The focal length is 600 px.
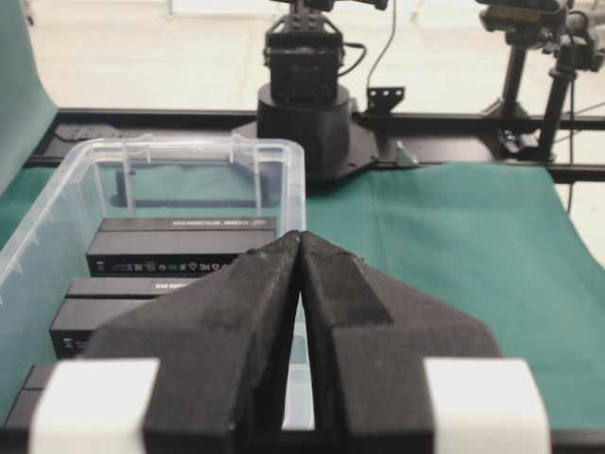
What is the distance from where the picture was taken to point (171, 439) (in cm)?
6.1

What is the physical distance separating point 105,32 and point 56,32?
0.225 metres

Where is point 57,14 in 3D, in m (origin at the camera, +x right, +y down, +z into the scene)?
(-1.192, -1.060, 3.042)

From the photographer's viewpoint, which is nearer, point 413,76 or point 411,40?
point 413,76

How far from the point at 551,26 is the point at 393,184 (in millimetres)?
253

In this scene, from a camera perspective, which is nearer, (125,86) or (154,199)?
(154,199)

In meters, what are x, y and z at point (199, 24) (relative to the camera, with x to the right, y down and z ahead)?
(-0.449, -0.974, 2.939)

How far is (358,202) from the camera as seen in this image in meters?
0.700

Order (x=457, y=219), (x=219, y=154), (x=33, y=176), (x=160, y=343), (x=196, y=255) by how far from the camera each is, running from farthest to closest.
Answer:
(x=33, y=176), (x=457, y=219), (x=219, y=154), (x=196, y=255), (x=160, y=343)

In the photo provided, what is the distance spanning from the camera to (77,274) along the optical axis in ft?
1.540

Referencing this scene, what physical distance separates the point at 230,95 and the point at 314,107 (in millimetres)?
1507

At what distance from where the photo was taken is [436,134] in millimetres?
838

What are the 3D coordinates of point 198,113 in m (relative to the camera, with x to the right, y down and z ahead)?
(-0.133, -0.156, 0.861)

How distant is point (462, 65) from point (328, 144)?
1857mm

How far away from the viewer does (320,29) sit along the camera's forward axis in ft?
2.295

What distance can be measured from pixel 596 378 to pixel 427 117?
45.5 centimetres

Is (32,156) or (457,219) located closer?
(457,219)

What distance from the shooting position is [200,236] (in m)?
0.463

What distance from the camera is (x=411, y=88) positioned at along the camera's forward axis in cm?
216.5

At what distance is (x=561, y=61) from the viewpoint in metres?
0.724

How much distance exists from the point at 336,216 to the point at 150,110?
1.171 feet

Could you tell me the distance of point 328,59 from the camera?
69.5 centimetres

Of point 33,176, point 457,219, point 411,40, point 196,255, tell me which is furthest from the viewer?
point 411,40
